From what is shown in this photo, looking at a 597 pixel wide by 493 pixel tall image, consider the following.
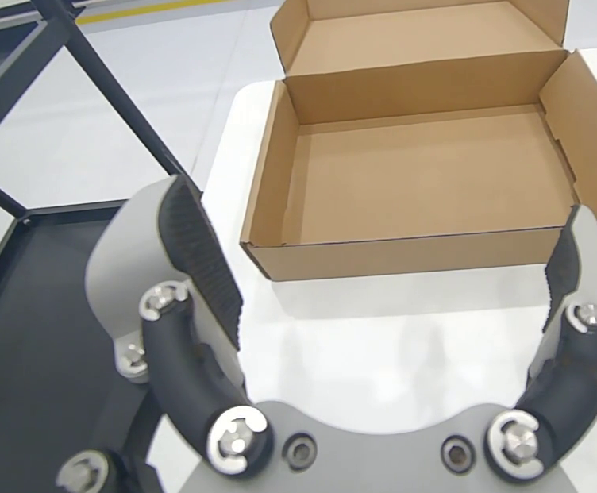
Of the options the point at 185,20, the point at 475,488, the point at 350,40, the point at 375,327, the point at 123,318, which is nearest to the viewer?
the point at 475,488

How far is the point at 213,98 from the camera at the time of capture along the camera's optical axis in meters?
1.426

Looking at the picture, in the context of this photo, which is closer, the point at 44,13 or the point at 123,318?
the point at 123,318

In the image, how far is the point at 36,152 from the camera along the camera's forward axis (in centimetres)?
145.5

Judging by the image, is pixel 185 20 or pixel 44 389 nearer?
pixel 44 389

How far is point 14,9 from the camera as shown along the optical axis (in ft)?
6.607

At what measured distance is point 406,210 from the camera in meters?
0.358

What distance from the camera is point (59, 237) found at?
2.369 feet

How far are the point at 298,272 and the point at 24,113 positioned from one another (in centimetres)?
179.8

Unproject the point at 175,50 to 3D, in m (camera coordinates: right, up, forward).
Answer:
(-0.557, 0.869, 1.673)

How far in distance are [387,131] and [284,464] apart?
395 millimetres

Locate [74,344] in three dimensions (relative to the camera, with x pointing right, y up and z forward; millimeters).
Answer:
(-318, -137, 608)

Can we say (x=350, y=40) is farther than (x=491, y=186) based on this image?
Yes

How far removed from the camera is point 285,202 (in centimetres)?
39.0

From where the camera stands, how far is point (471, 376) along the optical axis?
278mm

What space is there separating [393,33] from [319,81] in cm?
15.6

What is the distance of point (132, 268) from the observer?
0.092 m

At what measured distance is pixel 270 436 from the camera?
7.0 cm

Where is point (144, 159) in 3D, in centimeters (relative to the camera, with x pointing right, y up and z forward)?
(-50.6, 28.7, 131.0)

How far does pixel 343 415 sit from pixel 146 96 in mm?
1551

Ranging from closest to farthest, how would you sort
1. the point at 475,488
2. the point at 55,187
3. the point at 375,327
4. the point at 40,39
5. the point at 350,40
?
1. the point at 475,488
2. the point at 375,327
3. the point at 40,39
4. the point at 350,40
5. the point at 55,187

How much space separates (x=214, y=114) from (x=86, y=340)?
97.6cm

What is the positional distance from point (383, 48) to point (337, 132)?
12.9cm
